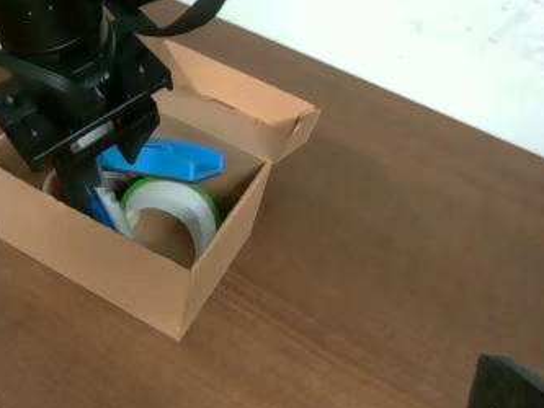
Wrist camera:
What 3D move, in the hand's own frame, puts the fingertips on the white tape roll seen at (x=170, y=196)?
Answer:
Left: 0.047 m, then down: 0.127 m, then forward: 0.340 m
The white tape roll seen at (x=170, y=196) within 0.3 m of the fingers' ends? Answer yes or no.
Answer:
No
